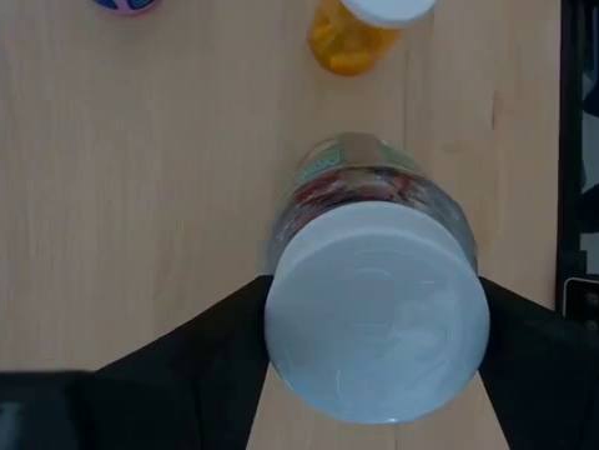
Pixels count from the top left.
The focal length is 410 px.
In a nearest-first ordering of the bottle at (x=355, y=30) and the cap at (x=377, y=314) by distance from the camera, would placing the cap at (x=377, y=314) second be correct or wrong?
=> wrong
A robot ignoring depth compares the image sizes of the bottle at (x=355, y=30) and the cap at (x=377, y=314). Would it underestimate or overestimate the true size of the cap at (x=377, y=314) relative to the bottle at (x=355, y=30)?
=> overestimate
